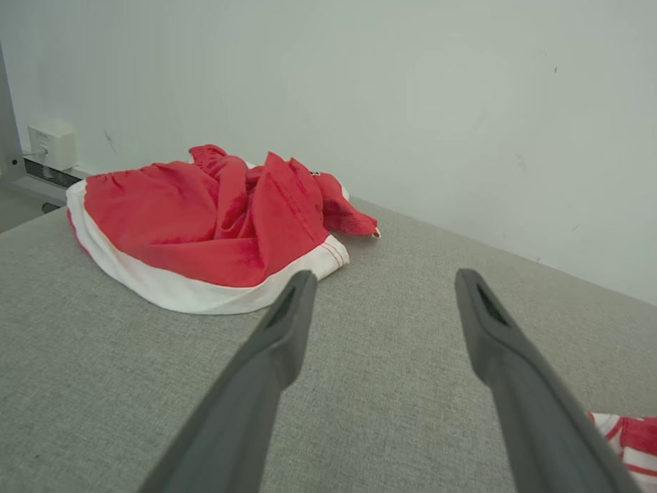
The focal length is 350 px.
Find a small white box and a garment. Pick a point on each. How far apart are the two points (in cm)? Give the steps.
Small white box: pixel (51, 135), depth ≈ 76.0 cm
Garment: pixel (202, 229), depth ≈ 24.9 cm
Gap in the image plane ≈ 67.0 cm
Depth gap = 76.0 − 24.9 = 51.1 cm
Distance = √(gap in the image plane² + depth gap²) = √(67.0² + 51.1²) = 84.3 cm
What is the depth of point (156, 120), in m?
0.74
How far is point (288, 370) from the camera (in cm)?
8.1
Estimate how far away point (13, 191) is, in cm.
74.5
